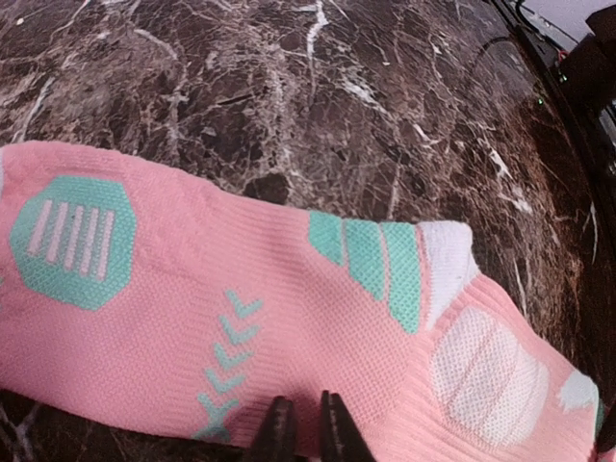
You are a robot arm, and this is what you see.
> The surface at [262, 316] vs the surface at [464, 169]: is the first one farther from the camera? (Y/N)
N
